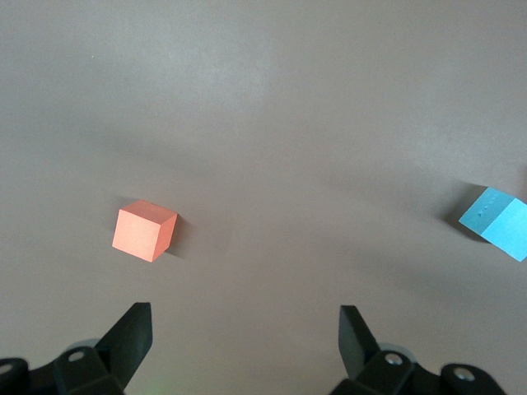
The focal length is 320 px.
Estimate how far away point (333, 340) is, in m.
0.509
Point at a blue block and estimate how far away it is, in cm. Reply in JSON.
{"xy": [496, 216], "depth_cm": 38.0}
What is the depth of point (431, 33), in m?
0.392
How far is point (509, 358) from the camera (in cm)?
48.0
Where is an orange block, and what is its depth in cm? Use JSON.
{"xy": [145, 224], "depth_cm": 43.6}
